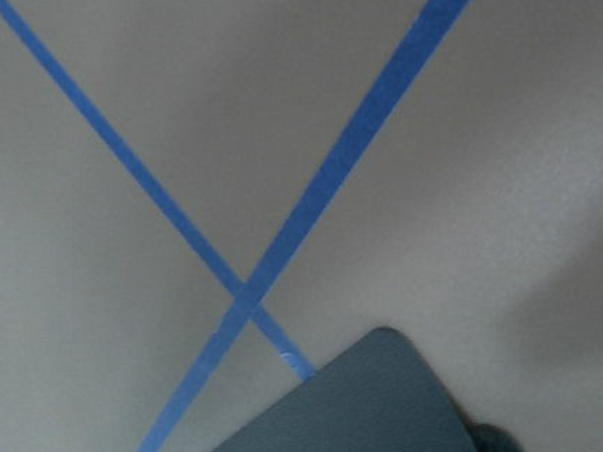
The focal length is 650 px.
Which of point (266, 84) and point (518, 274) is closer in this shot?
point (518, 274)

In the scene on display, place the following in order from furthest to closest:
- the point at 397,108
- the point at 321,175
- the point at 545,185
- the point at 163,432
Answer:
the point at 163,432
the point at 321,175
the point at 397,108
the point at 545,185

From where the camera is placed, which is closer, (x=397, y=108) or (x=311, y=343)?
(x=397, y=108)

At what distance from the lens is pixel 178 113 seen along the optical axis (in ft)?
0.901

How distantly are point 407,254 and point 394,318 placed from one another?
2.6 centimetres

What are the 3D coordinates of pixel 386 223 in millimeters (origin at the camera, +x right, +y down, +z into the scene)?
(28, -1, 217)

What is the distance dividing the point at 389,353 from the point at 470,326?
0.120 ft

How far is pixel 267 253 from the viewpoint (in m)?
0.262

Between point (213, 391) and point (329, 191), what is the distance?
0.134 metres

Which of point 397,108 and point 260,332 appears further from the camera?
point 260,332

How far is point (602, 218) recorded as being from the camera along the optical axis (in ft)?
0.549

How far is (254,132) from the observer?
247 mm

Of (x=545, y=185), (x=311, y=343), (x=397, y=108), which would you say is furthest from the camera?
(x=311, y=343)

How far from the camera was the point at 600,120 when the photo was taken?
6.31 inches

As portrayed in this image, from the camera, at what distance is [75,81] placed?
31.7 cm

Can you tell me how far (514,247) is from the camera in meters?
0.187

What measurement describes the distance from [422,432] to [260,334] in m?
0.082

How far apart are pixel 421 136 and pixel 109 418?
28.0 centimetres

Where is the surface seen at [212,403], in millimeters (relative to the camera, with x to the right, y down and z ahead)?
(-42, 85, 318)

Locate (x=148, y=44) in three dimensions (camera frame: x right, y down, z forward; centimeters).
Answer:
(-6.3, -7.5, 27.5)

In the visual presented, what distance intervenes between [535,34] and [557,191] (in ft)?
0.139

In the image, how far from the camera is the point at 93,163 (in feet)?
1.064

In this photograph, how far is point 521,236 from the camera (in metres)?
0.185
